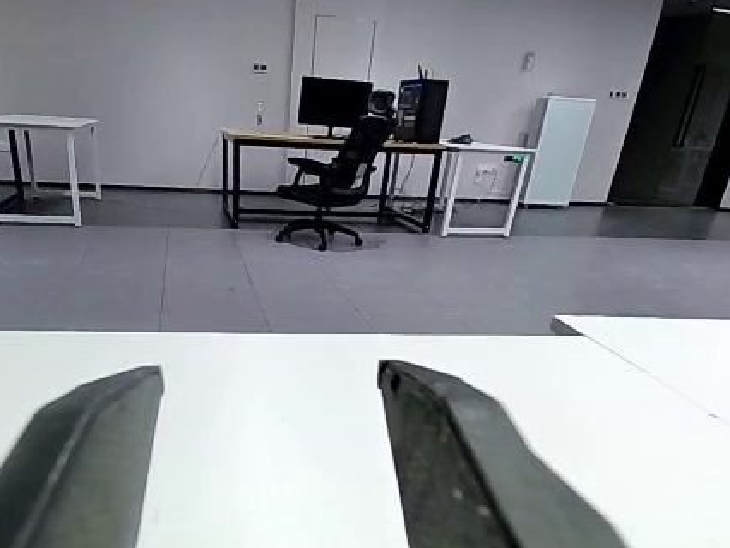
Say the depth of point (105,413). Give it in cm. I'd estimate 6.8 centimetres.
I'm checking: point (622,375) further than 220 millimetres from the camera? yes
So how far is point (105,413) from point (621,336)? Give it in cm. Approximately 50.2 centimetres.
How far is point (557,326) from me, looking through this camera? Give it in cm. 53.3 centimetres.
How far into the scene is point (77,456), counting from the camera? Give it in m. Approximately 0.059 metres.
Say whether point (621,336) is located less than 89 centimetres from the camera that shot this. yes
